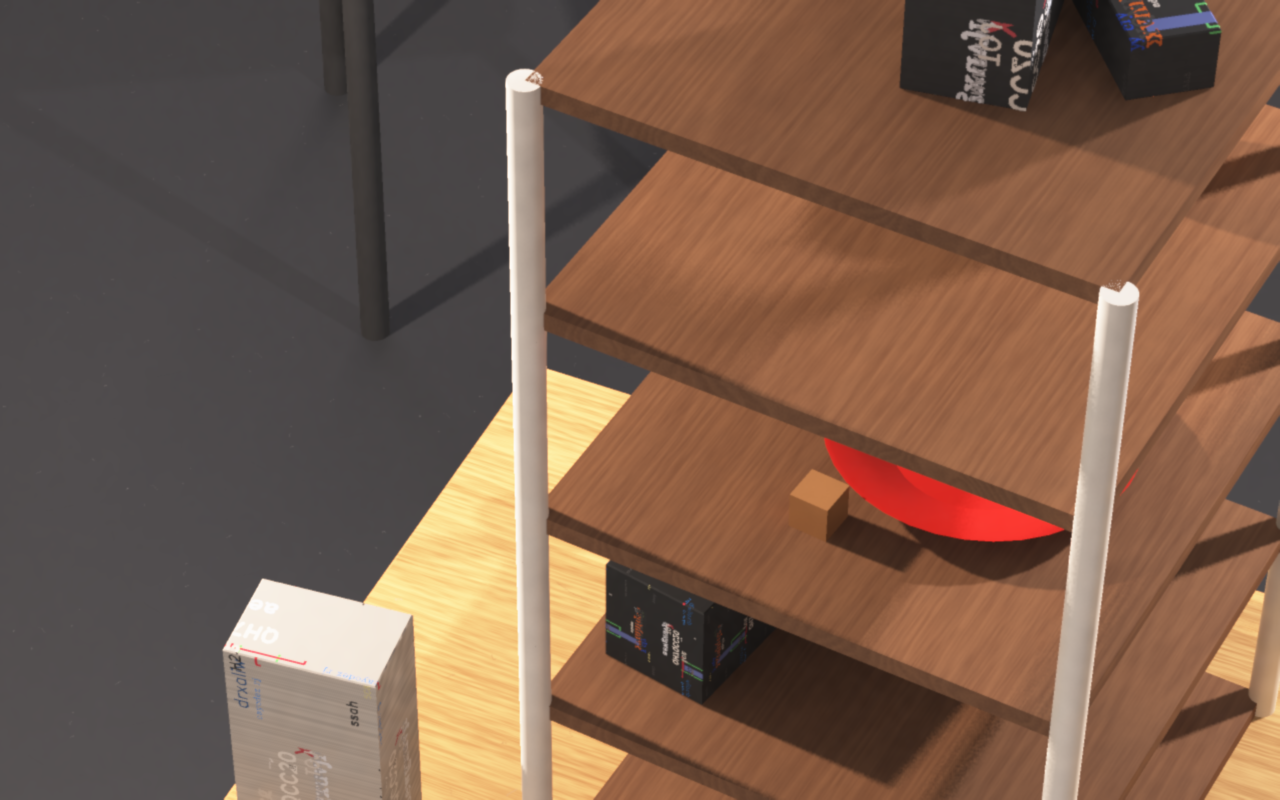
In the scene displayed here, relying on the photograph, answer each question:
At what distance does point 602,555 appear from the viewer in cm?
207.2

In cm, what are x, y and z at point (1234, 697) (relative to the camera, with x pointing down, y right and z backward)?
(18.2, 36.4, -238.4)

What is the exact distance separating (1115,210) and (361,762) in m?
0.63

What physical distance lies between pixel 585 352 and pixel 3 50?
765 millimetres

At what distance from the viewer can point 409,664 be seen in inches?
87.69

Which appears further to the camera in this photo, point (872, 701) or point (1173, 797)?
point (1173, 797)

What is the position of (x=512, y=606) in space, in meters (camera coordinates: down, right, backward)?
(0.130, -0.080, -2.453)

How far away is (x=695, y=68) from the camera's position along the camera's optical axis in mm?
1890

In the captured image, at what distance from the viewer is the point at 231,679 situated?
7.235 feet

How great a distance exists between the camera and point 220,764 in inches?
130.57

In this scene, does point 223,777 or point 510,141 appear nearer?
point 510,141

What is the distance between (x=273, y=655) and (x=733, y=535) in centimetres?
29.0

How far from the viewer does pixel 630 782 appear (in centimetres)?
233.0

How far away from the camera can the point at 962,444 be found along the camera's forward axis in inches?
75.15

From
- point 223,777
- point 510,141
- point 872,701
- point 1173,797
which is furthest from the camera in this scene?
point 223,777

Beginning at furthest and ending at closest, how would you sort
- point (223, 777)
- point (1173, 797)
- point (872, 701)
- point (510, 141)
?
point (223, 777) > point (1173, 797) > point (872, 701) > point (510, 141)

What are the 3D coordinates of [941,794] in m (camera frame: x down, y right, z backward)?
(0.216, 0.165, -2.130)

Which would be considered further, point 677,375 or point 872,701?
point 872,701

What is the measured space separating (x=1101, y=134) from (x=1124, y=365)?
5.02 inches

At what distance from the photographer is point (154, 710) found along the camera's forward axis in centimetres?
336.2

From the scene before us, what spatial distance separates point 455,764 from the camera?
235.5 centimetres

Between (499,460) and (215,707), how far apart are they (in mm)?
888

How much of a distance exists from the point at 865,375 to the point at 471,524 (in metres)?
0.61
